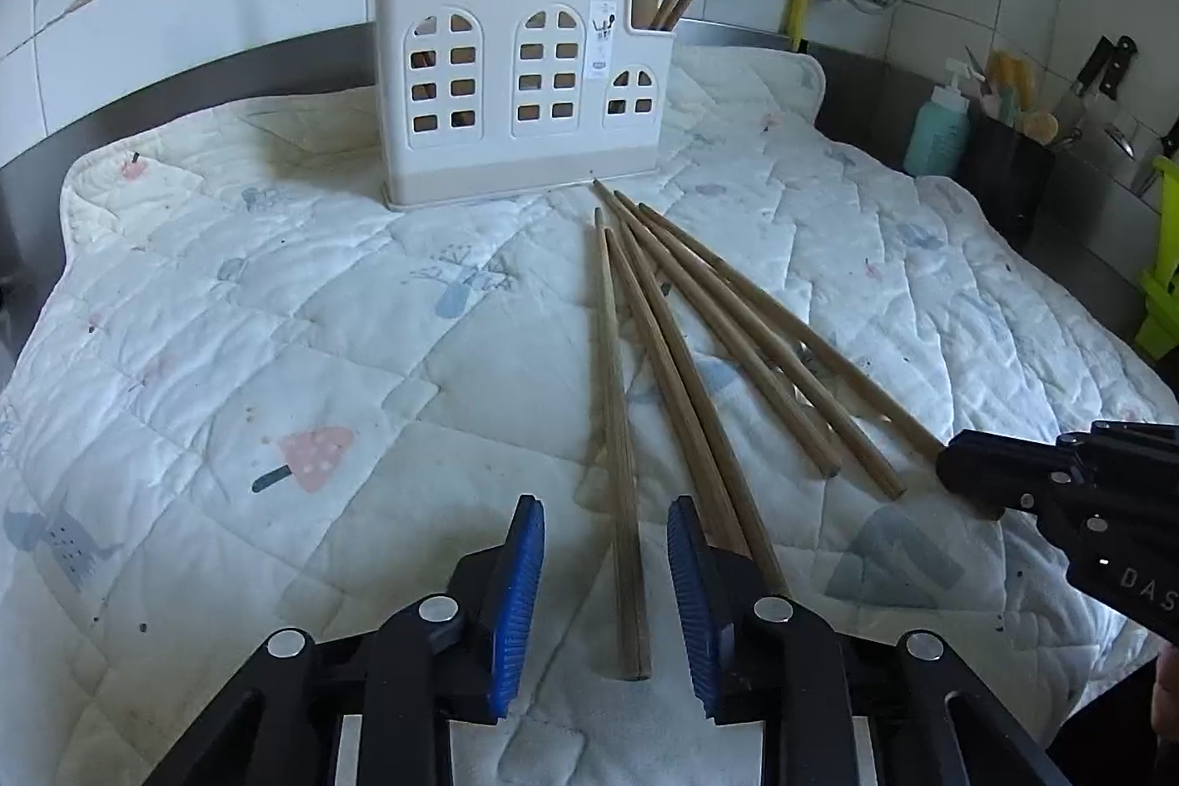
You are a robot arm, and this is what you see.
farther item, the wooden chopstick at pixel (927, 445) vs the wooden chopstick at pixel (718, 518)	the wooden chopstick at pixel (927, 445)
